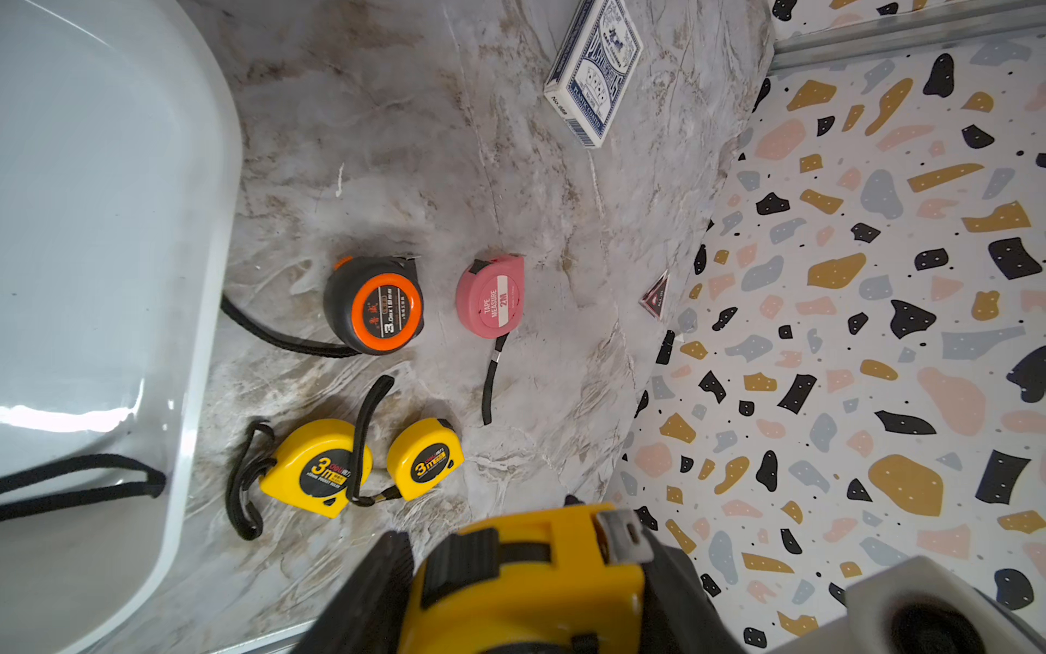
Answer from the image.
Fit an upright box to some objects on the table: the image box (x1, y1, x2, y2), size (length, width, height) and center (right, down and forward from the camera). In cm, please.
1. orange black tape measure: [221, 257, 424, 358], [9.5, 5.1, 3.8], [-11.1, -1.0, 21.2] cm

